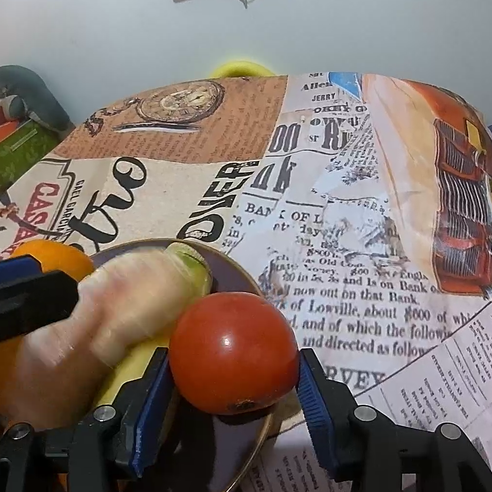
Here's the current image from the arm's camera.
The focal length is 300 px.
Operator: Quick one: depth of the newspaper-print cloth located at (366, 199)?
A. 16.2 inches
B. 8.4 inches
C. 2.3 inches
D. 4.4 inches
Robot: B.
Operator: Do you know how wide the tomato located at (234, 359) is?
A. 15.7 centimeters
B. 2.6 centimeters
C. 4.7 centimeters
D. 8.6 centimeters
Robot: C.
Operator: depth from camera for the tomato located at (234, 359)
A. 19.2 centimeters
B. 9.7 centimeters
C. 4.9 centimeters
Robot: B.
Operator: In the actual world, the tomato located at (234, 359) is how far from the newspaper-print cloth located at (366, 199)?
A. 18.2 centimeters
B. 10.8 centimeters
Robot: A.
